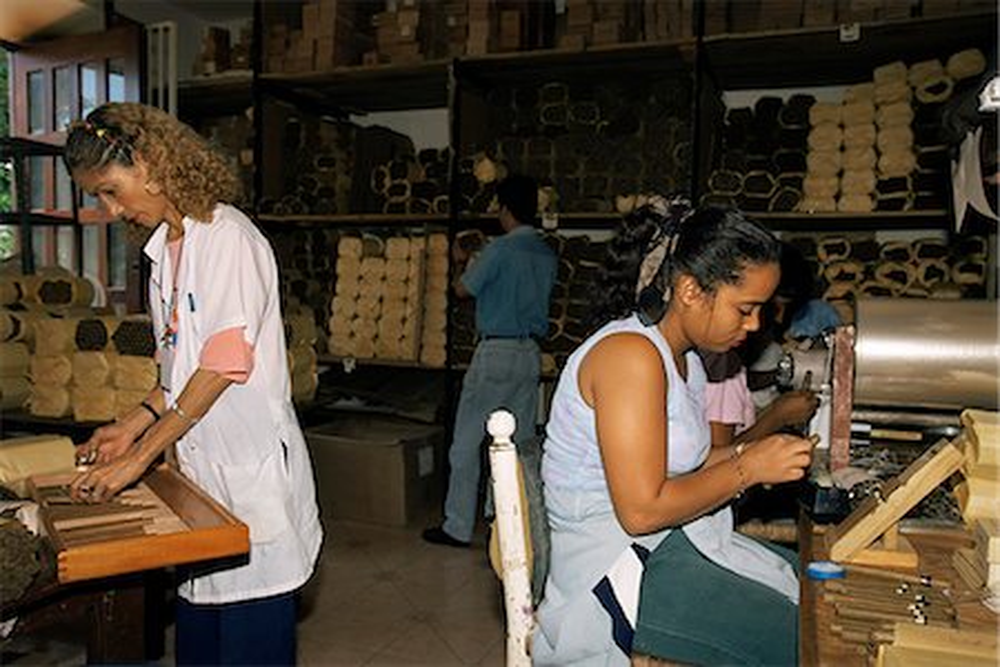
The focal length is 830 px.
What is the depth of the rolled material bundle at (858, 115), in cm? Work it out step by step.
Edge pixels: (841, 114), (875, 111)
Physical span ~ 15.0 cm
Apparent span = sqrt((875 - 841)**2 + (114 - 111)**2) = 34 px
Distance = focal length * physical span / apparent span = 830 * 15.0 / 34 = 366.2 cm
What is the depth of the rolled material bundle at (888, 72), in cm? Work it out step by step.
Edge pixels: (873, 74), (908, 72)
Physical span ~ 15.2 cm
Apparent span = sqrt((908 - 873)**2 + (74 - 72)**2) = 35 px
Distance = focal length * physical span / apparent span = 830 * 15.2 / 35 = 360.5 cm
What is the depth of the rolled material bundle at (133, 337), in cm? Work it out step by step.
Edge pixels: (110, 337), (155, 338)
Physical span ~ 17.8 cm
Apparent span = sqrt((155 - 110)**2 + (338 - 337)**2) = 45 px
Distance = focal length * physical span / apparent span = 830 * 17.8 / 45 = 328.3 cm
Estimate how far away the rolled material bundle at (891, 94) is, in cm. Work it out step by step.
Edge pixels: (875, 95), (911, 90)
Physical span ~ 15.4 cm
Apparent span = sqrt((911 - 875)**2 + (95 - 90)**2) = 36 px
Distance = focal length * physical span / apparent span = 830 * 15.4 / 36 = 355.1 cm
